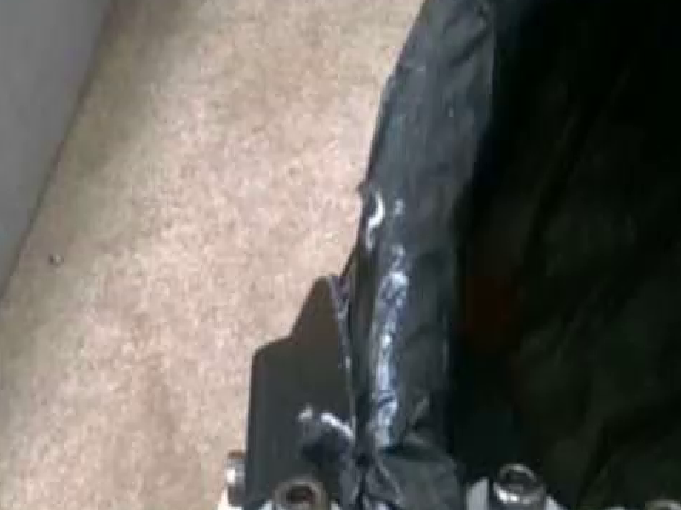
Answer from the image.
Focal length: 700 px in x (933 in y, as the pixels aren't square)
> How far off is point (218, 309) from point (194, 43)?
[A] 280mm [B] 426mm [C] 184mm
[A] 280mm
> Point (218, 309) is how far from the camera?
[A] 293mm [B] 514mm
[B] 514mm
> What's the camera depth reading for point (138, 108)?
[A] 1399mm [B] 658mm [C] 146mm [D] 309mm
[B] 658mm
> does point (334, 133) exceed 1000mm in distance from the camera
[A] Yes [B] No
[B] No
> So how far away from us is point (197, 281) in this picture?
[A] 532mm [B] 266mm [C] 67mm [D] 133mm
[A] 532mm
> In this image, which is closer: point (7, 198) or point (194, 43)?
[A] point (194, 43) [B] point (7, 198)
[B] point (7, 198)
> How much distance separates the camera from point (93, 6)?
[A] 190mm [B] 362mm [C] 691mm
[C] 691mm
